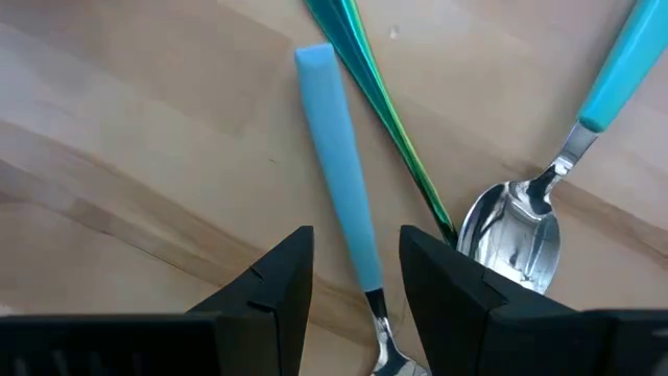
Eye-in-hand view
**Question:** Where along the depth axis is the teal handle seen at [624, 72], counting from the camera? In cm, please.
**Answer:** 12.6 cm

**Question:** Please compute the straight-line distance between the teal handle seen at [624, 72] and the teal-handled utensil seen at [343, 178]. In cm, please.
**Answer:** 11.2 cm

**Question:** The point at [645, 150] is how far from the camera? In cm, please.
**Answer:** 13.7 cm

